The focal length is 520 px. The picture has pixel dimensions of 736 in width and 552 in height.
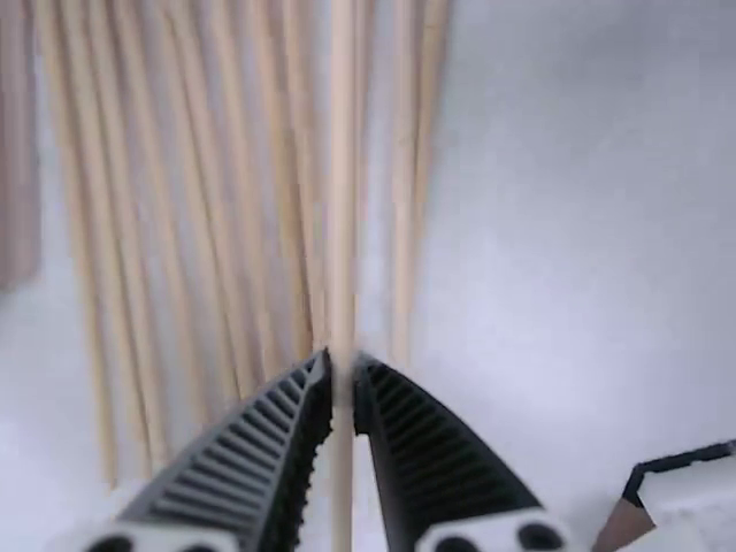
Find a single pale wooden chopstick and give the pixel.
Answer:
[342,173]

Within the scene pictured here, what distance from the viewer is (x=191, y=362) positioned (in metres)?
0.183

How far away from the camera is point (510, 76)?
141mm

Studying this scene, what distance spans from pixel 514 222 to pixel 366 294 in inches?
2.01

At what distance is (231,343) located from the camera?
7.03 inches

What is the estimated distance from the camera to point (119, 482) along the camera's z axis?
207 millimetres

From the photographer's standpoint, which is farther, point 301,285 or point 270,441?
point 301,285

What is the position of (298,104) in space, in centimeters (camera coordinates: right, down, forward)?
(-2.0, -4.9, 14.7)

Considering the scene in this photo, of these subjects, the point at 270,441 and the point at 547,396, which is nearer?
the point at 270,441

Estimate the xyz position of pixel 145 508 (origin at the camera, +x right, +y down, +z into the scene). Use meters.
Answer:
(-0.035, 0.037, 0.082)

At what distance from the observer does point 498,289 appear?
0.162 metres

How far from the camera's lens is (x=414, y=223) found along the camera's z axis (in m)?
0.158

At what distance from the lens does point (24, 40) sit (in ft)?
0.482

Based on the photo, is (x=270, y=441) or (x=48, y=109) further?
(x=48, y=109)

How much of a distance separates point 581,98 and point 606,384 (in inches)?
3.56

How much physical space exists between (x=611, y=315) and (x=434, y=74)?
0.297 feet

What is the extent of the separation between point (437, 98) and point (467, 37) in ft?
0.055

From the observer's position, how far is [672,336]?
0.162 metres
